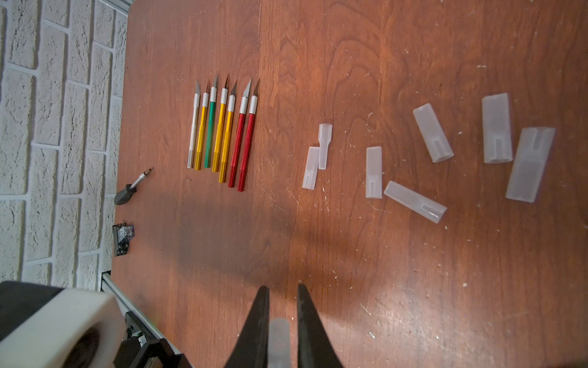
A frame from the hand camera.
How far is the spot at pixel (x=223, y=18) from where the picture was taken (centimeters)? 31.2 centimeters
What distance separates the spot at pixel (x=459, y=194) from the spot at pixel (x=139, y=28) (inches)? 27.8 inches
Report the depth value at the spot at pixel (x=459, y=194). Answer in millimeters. 145 millimeters
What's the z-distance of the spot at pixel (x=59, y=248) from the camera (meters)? 0.512 meters
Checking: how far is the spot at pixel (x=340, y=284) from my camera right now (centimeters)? 19.0 centimeters
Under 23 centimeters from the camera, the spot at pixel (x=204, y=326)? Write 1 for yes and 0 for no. 0
